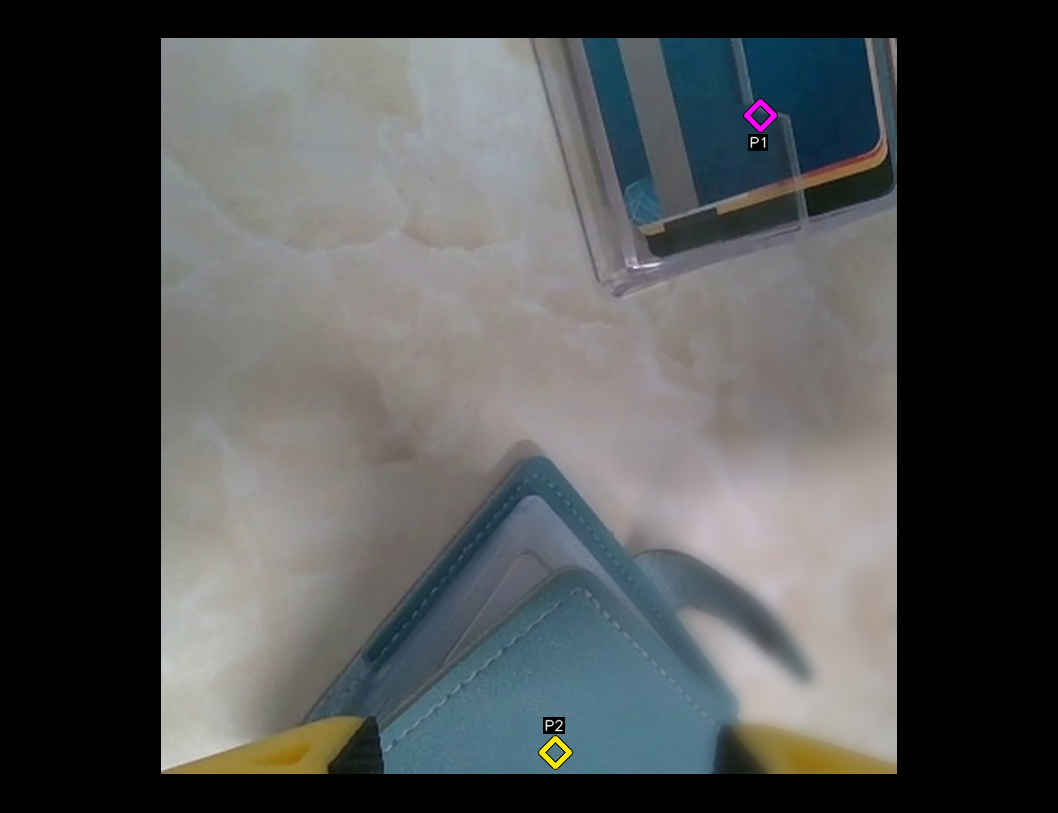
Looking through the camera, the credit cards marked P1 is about 5.8 inches away.
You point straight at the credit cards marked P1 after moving 1.7 inches right and 3.0 inches up.
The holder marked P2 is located 1.5 inches from the end effector's fingertips.
